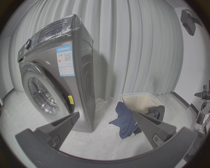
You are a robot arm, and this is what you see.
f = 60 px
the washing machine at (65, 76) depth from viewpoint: 19.6 cm.
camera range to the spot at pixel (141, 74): 80.9 cm.
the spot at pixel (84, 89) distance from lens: 29.5 cm.
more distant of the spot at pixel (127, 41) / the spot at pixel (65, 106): The spot at pixel (127, 41).
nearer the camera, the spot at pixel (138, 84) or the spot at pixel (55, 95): The spot at pixel (55, 95).
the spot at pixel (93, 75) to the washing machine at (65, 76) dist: 55.7 cm.
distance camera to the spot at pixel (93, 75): 74.7 cm.
